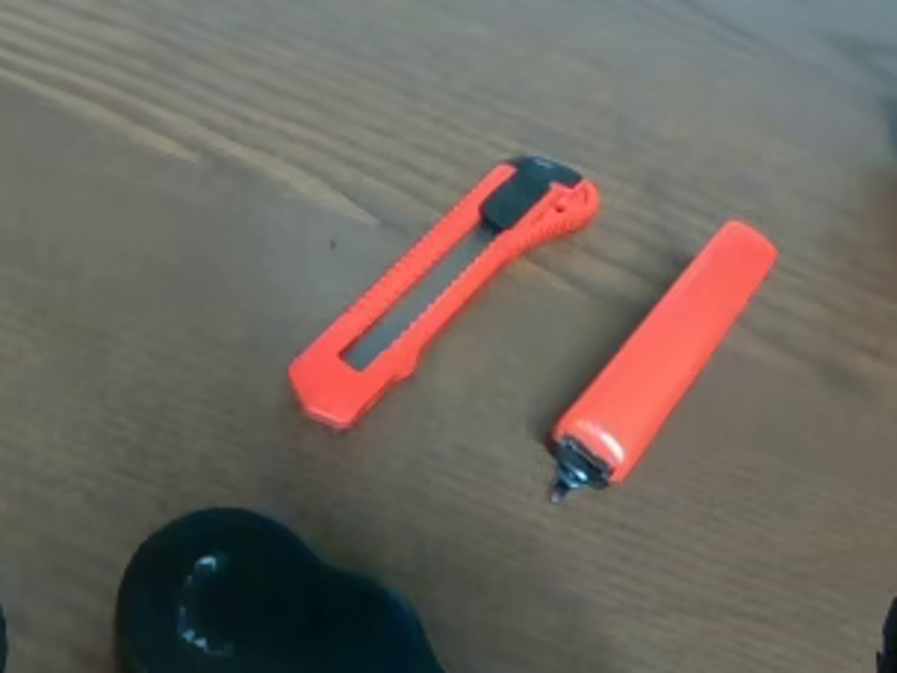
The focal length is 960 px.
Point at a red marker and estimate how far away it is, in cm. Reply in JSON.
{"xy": [618, 414], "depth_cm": 25.6}
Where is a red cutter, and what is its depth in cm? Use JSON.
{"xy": [532, 199], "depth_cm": 32.6}
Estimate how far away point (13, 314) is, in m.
0.259
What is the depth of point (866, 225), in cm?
40.0
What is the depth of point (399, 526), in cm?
24.9
